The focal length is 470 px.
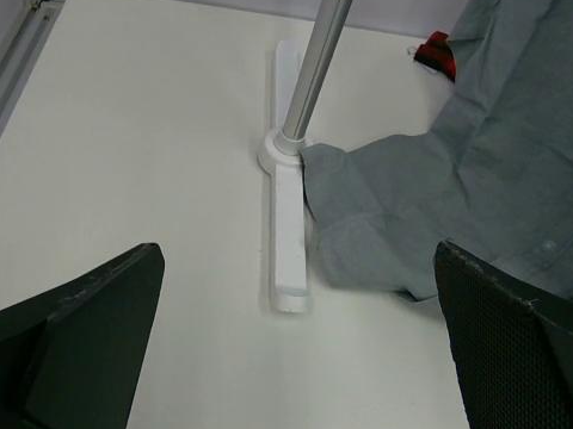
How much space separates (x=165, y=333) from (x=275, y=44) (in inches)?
16.69

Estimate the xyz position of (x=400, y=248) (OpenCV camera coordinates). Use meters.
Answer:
(0.109, 0.032, 0.447)

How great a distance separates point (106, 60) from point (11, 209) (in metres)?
0.230

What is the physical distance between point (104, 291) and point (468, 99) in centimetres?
50.0

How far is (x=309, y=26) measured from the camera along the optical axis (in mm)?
676

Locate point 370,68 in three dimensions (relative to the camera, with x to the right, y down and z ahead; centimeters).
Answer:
(11.9, -20.6, 64.6)

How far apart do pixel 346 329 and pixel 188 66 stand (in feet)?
1.232

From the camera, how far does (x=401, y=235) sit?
0.476 meters

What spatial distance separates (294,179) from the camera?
479 millimetres

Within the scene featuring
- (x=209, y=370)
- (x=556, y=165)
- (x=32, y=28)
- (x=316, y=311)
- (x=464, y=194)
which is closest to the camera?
(x=209, y=370)

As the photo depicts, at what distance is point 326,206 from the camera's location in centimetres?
47.5

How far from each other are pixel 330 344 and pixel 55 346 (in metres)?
0.344

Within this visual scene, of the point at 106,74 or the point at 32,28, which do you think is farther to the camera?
the point at 32,28

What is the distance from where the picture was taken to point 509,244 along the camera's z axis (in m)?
0.507

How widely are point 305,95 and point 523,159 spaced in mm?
251

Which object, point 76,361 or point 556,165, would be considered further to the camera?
point 556,165

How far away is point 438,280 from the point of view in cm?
14.5

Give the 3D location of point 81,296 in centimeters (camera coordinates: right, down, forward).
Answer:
(-4.4, 1.7, 10.0)

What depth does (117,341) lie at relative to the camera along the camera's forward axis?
117 millimetres

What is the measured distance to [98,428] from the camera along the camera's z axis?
106 mm

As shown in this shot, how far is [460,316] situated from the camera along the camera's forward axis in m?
0.126

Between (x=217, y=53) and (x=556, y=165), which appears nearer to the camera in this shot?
(x=556, y=165)

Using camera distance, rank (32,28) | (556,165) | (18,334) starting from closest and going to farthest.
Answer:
(18,334)
(556,165)
(32,28)
